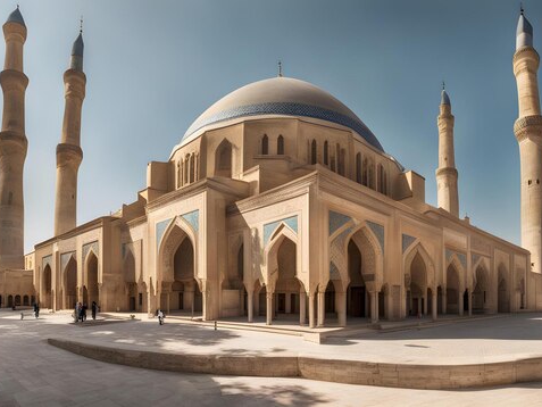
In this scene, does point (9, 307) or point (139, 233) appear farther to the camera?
point (9, 307)

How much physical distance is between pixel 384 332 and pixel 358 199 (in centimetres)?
480

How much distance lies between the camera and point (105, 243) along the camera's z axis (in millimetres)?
23579

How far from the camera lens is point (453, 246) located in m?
21.6

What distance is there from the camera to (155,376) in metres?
7.43

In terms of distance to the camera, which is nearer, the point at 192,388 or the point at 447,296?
the point at 192,388

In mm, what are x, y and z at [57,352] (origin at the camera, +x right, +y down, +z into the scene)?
(-4985, 3492, 9792)

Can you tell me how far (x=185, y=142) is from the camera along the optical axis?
994 inches

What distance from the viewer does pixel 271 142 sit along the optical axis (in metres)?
21.9

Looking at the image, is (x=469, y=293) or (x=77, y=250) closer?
(x=469, y=293)

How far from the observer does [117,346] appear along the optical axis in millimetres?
8903

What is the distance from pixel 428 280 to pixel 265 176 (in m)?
9.09

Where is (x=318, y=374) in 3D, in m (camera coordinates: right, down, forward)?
(0.85, 3.04, 7.29)

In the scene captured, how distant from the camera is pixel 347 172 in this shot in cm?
2291

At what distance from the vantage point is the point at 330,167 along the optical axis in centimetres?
2249

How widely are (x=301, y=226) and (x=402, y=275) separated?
6.47 meters

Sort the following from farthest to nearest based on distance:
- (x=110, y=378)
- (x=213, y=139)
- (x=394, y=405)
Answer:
(x=213, y=139), (x=110, y=378), (x=394, y=405)

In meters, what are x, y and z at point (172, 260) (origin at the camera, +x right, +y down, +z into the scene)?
(-4.65, 2.71, 19.58)

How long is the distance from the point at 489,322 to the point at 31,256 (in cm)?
4166

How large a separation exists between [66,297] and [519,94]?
121 feet

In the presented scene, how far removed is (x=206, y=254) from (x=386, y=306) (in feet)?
25.5

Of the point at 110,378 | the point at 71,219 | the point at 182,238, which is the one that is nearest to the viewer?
the point at 110,378

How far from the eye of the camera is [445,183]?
33.5 m
